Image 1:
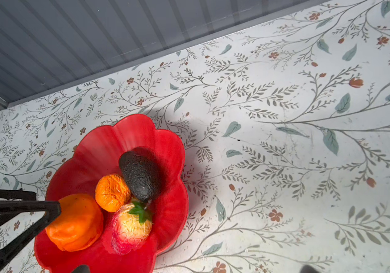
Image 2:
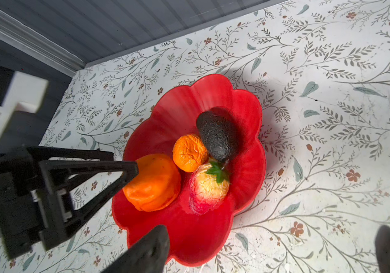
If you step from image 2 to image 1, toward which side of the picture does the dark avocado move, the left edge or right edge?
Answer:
left edge
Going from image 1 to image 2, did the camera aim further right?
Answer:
no
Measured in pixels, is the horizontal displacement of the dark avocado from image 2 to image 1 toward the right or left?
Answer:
left
